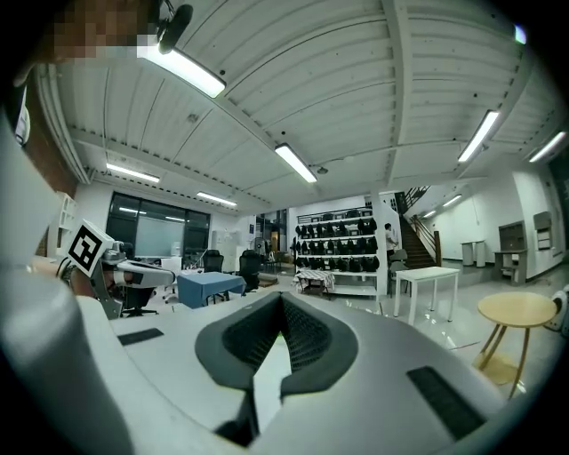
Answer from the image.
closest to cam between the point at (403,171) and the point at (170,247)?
the point at (403,171)
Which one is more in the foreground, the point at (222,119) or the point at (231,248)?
the point at (222,119)
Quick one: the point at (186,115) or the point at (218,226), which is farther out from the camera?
the point at (218,226)
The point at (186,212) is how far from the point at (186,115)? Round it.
3.9m
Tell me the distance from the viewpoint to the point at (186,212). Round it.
4.3m
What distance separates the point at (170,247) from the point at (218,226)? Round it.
1.9m
